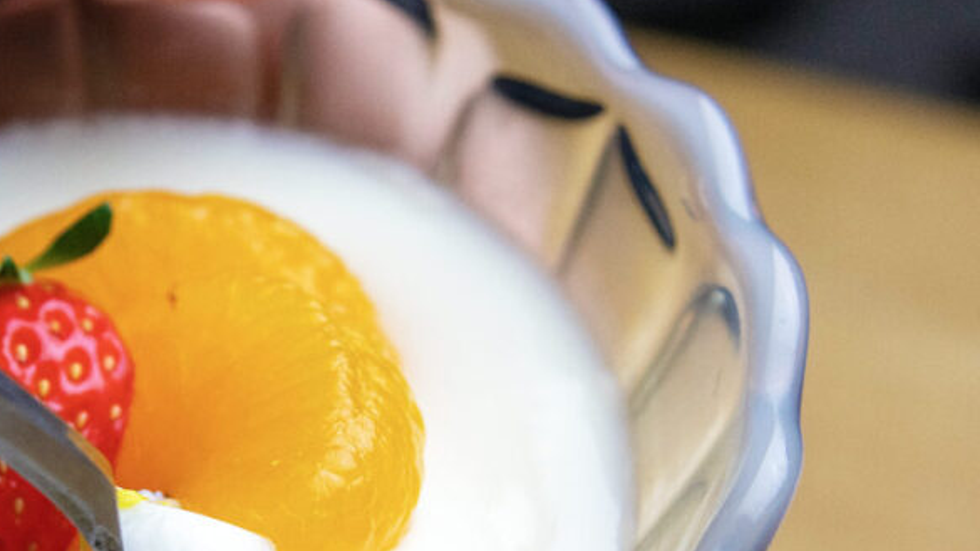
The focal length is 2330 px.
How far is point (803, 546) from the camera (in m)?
0.205
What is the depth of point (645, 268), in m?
0.185
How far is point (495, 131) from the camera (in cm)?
20.3
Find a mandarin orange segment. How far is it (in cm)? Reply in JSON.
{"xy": [252, 374], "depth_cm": 16.7}
